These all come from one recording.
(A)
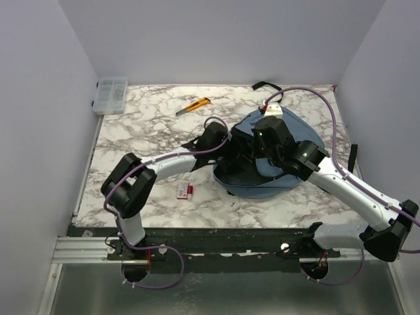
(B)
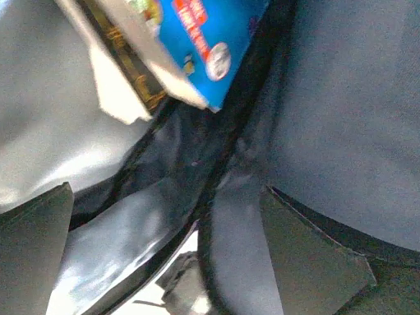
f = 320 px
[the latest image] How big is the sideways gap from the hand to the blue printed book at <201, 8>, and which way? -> 0.7 inches to the right
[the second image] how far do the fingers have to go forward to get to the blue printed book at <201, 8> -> ~3.4 inches
